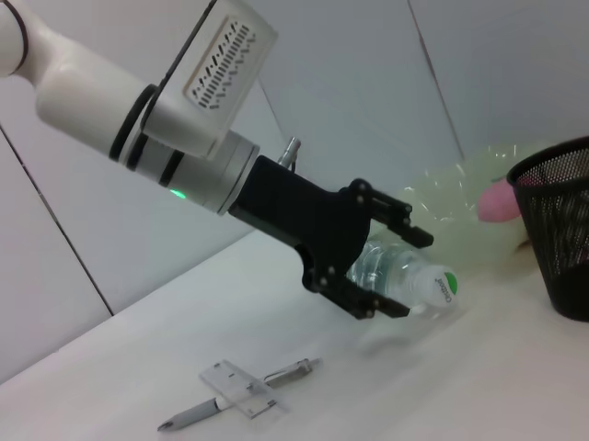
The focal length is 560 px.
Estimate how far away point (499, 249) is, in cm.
48.4
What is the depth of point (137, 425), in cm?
50.6
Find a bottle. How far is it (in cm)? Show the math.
Position in the image: (393, 271)
Endpoints: (395, 300), (420, 256)
Size in pixels = √((420 − 395)² + (300 − 256)²) = 51 px
Physical size ≈ 4.0 cm
Distance from the camera = focal length × physical size / size in pixels = 560 × 4.0 / 51 = 43.9 cm
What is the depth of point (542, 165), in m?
0.411
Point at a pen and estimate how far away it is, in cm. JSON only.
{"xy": [289, 374], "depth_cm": 47.0}
